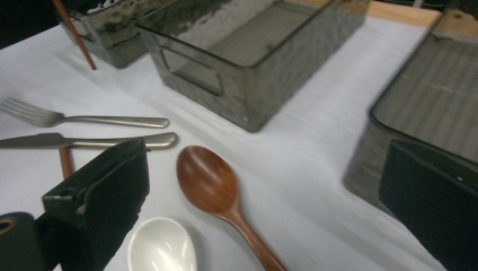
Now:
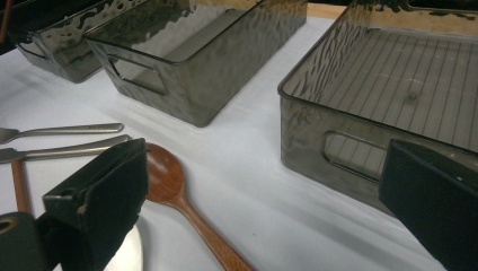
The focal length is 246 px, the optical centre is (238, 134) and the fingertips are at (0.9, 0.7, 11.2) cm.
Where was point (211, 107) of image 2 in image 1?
[265, 113]
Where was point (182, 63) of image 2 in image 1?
[249, 69]
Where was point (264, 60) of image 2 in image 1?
[319, 63]
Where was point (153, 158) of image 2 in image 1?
[205, 164]
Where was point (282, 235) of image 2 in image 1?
[345, 267]
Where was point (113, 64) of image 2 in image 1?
[164, 56]
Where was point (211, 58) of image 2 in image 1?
[275, 63]
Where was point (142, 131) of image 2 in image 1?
[189, 130]
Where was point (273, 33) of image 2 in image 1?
[333, 35]
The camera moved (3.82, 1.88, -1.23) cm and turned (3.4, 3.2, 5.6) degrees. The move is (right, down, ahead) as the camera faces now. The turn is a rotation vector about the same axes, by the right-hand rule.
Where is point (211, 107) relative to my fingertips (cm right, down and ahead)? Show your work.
In image 1: (265, 113)
Lens distortion: small
Corrected for the turn = (265, 113) rotated by (-3.4, -3.2, -5.6) degrees = (250, 126)
Disparity in x = 250 - 211 = 39 px
Pixels from centre = 250 - 238 = 12 px
Depth = (focal length · move right - pixels from centre · move ahead) / disparity = (246 · 3.82 - 12 · (-1.23)) / 39 = (939.72 - (-14.76)) / 39 = 954.48 / 39 = 24.5 cm
Right of the camera = (x - centre x) · depth / focal length = (211 - 238) · 24.5 / 246 = -2.7 cm
Down from the camera = (y - centre y) · depth / focal length = (107 - 134) · 24.5 / 246 = -2.7 cm
Offset = (right, down, depth) - fingertips = (-2.7, -2.7, 24.5) - (0.9, 0.7, 11.2) = (-3.6, -3.4, 13.3) cm
Is that point where the fingertips would close? no
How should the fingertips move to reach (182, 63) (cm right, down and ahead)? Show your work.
In image 1: (249, 69)
Lens distortion: small
Corrected for the turn = (249, 69) rotated by (-3.4, -3.2, -5.6) degrees = (230, 84)
Disparity in x = 230 - 182 = 48 px
Pixels from centre = 230 - 238 = -8 px
Depth = (focal length · move right - pixels from centre · move ahead) / disparity = (246 · 3.82 - (-8) · (-1.23)) / 48 = (939.72 - 9.84) / 48 = 929.88 / 48 = 19.4 cm
Right of the camera = (x - centre x) · depth / focal length = (182 - 238) · 19.4 / 246 = -4.4 cm
Down from the camera = (y - centre y) · depth / focal length = (63 - 134) · 19.4 / 246 = -5.6 cm
Offset = (right, down, depth) - fingertips = (-4.4, -5.6, 19.4) - (0.9, 0.7, 11.2) = (-5.3, -6.3, 8.2) cm
Is that point where the fingertips would close? no
